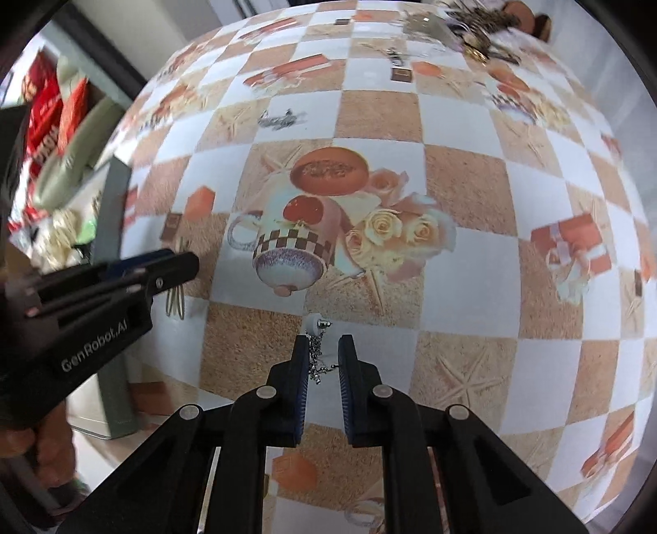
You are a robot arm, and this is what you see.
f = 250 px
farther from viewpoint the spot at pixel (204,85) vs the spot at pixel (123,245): The spot at pixel (204,85).
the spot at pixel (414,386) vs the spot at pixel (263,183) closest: The spot at pixel (414,386).
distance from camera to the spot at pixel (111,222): 0.185 m.
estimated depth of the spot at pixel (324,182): 0.160 m.
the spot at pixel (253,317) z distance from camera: 0.151 m.
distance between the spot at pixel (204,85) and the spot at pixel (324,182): 0.250 m.
